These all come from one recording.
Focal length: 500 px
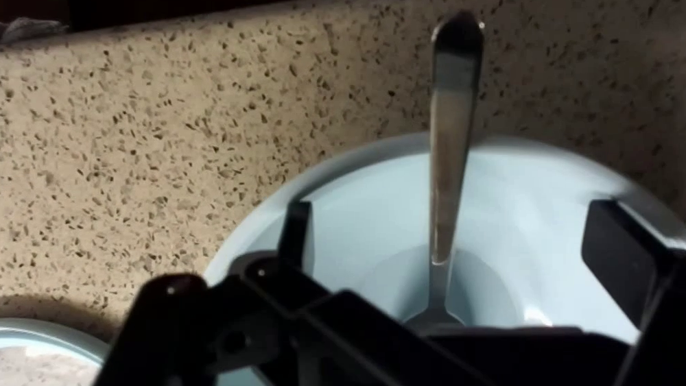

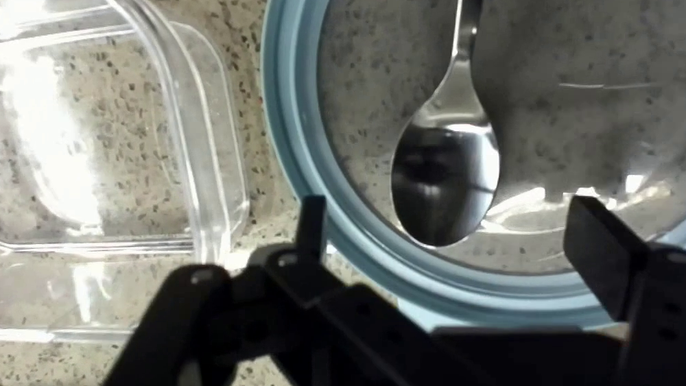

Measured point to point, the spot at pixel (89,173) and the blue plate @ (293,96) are 11.8 centimetres apart.
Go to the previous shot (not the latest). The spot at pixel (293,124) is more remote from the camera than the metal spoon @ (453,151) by 9.2 centimetres.
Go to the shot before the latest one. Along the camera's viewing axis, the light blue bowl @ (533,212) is 19.5 centimetres out.
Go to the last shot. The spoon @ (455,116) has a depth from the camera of 18.4 centimetres.
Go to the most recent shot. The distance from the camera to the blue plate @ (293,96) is 19.3 centimetres.
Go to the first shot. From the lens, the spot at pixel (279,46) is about 22.3 centimetres away.
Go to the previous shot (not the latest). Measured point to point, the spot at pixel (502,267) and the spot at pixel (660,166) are 8.3 centimetres apart.
